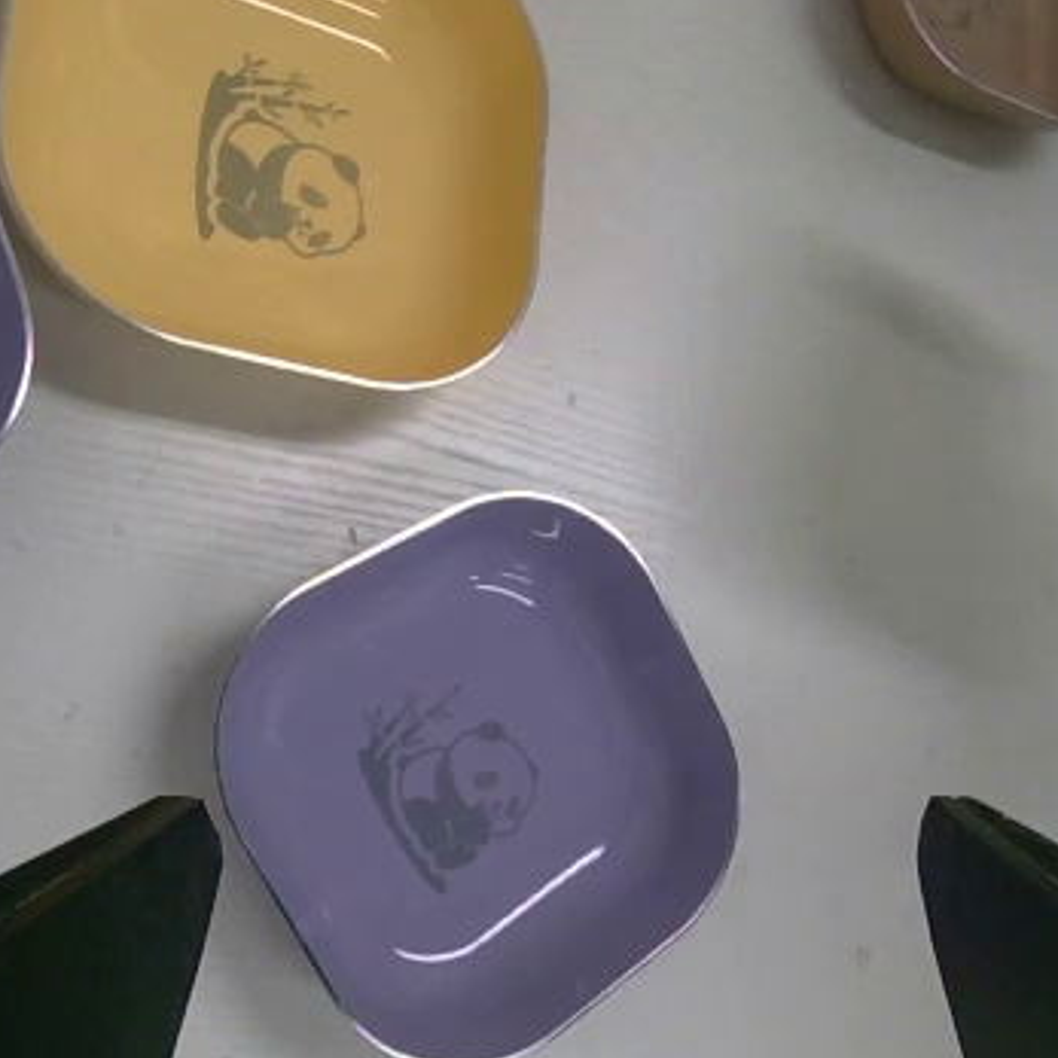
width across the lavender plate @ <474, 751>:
13.7 cm
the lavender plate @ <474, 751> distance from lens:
35.6 cm
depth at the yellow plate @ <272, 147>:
33.5 cm
